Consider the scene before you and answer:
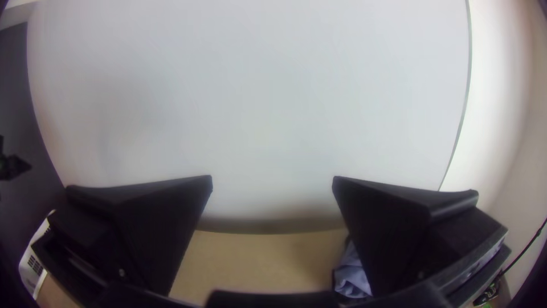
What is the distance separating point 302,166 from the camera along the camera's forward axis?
53.6 cm

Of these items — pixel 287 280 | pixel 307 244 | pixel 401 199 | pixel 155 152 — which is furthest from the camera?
pixel 155 152

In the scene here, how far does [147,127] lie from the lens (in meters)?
0.51

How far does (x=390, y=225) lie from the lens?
2.19 inches

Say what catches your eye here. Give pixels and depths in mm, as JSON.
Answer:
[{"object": "blue cloth", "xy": [352, 277], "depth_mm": 270}]

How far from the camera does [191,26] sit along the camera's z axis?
39.0 cm

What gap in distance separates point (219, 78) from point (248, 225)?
510mm

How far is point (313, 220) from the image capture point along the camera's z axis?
627 mm

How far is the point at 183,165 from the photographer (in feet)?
1.81

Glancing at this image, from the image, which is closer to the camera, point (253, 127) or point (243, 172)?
point (253, 127)

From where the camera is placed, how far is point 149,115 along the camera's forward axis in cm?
48.8

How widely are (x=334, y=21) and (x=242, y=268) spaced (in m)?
0.63

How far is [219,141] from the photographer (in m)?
0.51

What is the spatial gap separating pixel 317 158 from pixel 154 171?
0.54m

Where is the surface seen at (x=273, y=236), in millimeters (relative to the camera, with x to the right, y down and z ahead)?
(-2, 295, 488)

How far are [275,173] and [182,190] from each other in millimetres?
487

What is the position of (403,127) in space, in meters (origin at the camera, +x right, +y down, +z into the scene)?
(0.371, -0.009, 0.476)

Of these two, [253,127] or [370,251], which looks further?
[253,127]
